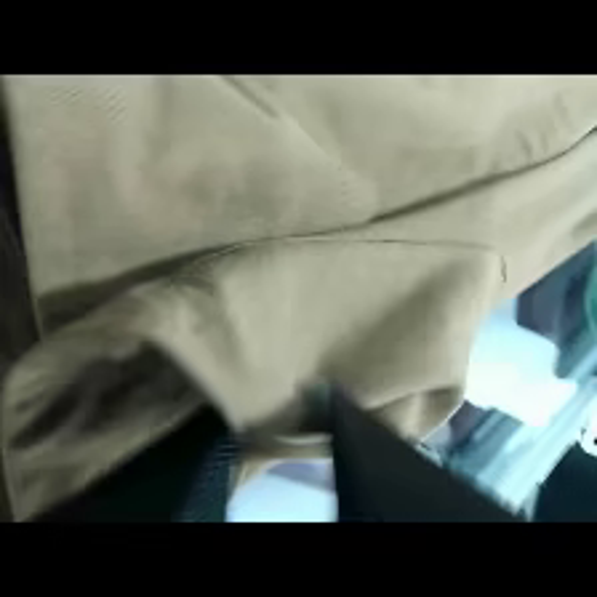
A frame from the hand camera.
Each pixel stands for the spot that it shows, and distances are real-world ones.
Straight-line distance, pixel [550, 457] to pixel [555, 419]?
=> around 4.5 centimetres
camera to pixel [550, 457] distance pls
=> around 76.9 centimetres
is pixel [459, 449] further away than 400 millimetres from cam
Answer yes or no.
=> yes
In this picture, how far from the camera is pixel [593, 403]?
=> around 85.6 centimetres
